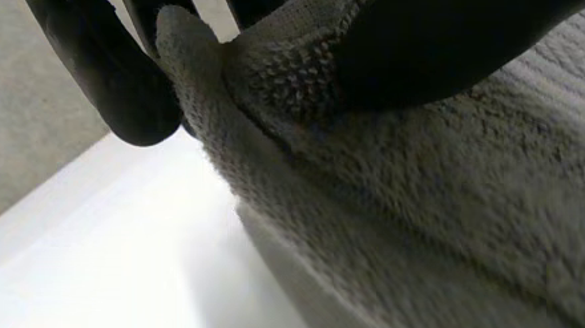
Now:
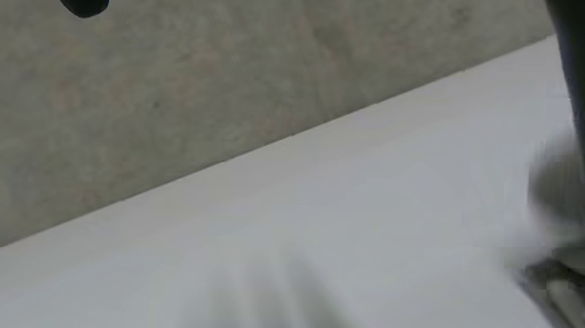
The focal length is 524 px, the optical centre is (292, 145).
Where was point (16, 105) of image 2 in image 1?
out of view
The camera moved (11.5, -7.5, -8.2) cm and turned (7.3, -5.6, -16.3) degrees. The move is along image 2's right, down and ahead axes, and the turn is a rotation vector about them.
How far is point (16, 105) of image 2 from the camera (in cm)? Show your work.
Same point in image 1: out of view, so can't triangulate
Estimated depth ≈ 62.3 cm
